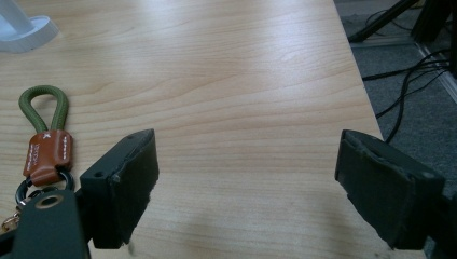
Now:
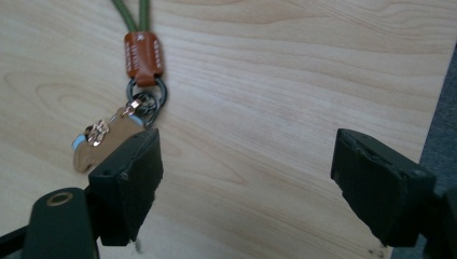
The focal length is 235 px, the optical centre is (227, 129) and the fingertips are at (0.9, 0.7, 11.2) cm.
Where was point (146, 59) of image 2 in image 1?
[49, 153]
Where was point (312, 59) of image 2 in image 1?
[230, 109]
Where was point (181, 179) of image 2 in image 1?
out of view
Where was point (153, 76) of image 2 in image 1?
[55, 168]
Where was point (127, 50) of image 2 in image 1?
[30, 151]
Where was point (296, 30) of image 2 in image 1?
[210, 92]
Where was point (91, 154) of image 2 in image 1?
out of view
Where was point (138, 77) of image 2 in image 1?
[36, 173]
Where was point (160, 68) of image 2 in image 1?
[66, 159]
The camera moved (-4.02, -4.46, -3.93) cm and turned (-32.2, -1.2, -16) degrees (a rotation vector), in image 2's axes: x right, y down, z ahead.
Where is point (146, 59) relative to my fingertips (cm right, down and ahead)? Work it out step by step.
Match in image 1: (49, 153)
Lens distortion: small
With the camera's turn undone = (49, 153) rotated by (32.2, 1.2, 16) degrees = (46, -47)
Parallax in y = -47 - 59 = -106 px
Pixels from centre = -47 - 129 = -176 px
Depth = (focal length * move down - pixels from centre * move ahead) / parallax = (235 * (-4.46) - (-176) * (-3.93)) / (-106) = (-1048.1 - 691.68) / (-106) = -1739.78 / (-106) = 16.4 cm
Right of the camera = (x - centre x) * depth / focal length = (146 - 227) * 16.4 / 235 = -5.7 cm
Down from the camera = (y - centre y) * depth / focal length = (59 - 129) * 16.4 / 235 = -4.9 cm
Offset = (right, down, depth) - fingertips = (-5.7, -4.9, 16.4) - (0.9, 0.7, 11.2) = (-6.6, -5.6, 5.2) cm
Between the fingers? no
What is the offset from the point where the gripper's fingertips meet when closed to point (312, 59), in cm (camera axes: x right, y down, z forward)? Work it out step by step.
Match in image 1: (230, 109)
Lens distortion: small
With the camera's turn undone = (230, 109) rotated by (32.2, 1.2, 16) degrees = (265, -43)
Parallax in y = -43 - 59 = -102 px
Pixels from centre = -43 - 129 = -172 px
Depth = (focal length * move down - pixels from centre * move ahead) / parallax = (235 * (-4.46) - (-172) * (-3.93)) / (-102) = (-1048.1 - 675.96) / (-102) = -1724.06 / (-102) = 16.9 cm
Right of the camera = (x - centre x) * depth / focal length = (312 - 227) * 16.9 / 235 = 6.1 cm
Down from the camera = (y - centre y) * depth / focal length = (59 - 129) * 16.9 / 235 = -5.0 cm
Offset = (right, down, depth) - fingertips = (6.1, -5.0, 16.9) - (0.9, 0.7, 11.2) = (5.2, -5.7, 5.7) cm
Between the fingers? no
